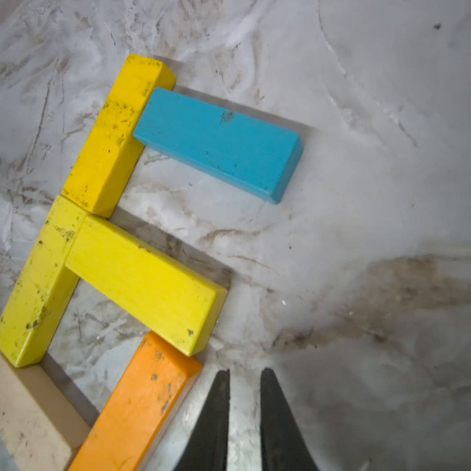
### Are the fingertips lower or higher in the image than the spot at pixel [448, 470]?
higher

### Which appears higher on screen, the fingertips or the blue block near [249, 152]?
the blue block near [249, 152]

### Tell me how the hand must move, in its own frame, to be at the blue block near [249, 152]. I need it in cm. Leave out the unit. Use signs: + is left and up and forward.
-0.1, 6.5, 6.1

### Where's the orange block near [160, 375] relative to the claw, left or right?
left

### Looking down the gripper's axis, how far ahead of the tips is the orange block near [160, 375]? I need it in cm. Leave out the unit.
1.6

